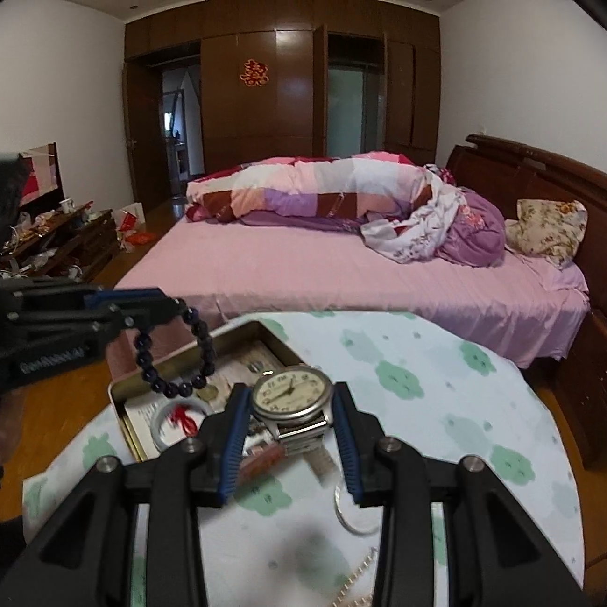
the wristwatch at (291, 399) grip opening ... 3.0 cm
